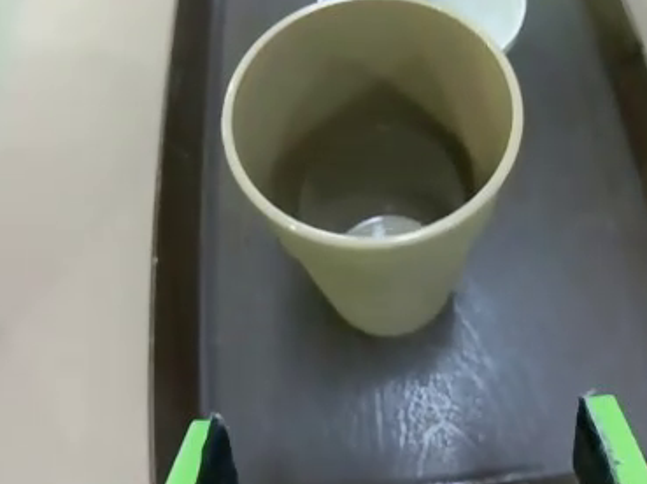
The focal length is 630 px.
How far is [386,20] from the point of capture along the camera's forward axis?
20.5 cm

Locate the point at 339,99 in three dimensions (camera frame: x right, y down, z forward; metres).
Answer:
(0.006, -0.058, 0.251)

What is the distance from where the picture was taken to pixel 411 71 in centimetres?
23.2

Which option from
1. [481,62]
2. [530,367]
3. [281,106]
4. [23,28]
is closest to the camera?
[481,62]

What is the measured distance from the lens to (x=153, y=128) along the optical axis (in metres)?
0.383

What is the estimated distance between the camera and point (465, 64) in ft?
0.670

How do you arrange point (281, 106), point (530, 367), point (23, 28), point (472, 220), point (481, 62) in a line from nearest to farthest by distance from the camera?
point (472, 220) → point (481, 62) → point (281, 106) → point (530, 367) → point (23, 28)

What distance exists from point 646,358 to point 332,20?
0.753ft

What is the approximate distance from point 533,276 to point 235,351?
159 millimetres

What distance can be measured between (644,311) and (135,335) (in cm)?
27.3

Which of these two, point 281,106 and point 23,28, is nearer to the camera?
point 281,106

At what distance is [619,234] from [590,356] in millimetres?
72

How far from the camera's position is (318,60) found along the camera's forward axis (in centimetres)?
22.2

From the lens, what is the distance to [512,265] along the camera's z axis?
31.9 cm

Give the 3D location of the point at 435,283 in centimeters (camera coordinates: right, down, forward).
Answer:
(4.0, 1.5, 22.5)

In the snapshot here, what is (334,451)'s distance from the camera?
11.67 inches

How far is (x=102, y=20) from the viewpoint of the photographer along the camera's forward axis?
0.426 meters

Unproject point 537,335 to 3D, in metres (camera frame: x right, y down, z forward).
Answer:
(0.107, 0.048, 0.304)

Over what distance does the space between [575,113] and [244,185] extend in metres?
0.253

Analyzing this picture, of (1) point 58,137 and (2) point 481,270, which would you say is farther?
(1) point 58,137

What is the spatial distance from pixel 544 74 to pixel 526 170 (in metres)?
0.070

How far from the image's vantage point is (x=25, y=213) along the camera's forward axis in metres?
0.371

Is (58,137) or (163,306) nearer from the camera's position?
(163,306)
